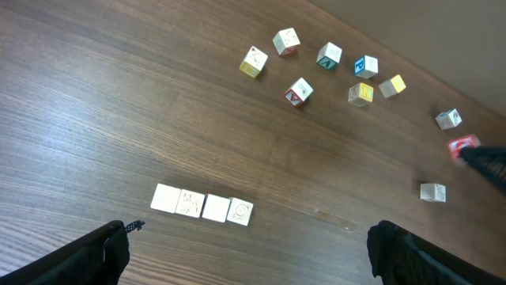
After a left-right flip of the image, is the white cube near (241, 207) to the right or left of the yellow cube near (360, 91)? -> Right
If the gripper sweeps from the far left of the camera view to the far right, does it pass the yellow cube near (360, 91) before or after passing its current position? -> After
